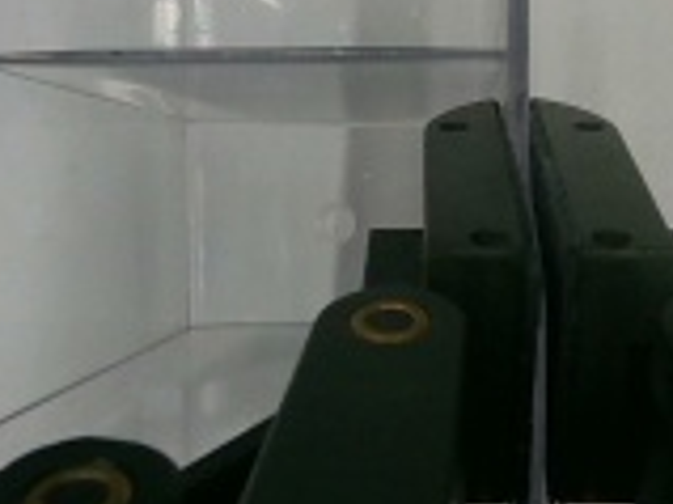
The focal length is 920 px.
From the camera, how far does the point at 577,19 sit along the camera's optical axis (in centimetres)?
21.8

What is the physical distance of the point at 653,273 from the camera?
0.074 meters

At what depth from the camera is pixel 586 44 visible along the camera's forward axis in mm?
217

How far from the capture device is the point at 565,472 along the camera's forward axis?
0.078m

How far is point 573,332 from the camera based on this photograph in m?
0.077

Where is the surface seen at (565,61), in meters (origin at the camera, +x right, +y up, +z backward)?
(0.056, 0.046, -0.218)

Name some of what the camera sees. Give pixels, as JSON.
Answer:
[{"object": "box", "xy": [192, 137]}]

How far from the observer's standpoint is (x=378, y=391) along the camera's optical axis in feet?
0.217

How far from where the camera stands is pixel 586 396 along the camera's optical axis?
77 millimetres

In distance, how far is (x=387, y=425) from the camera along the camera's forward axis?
0.063 m
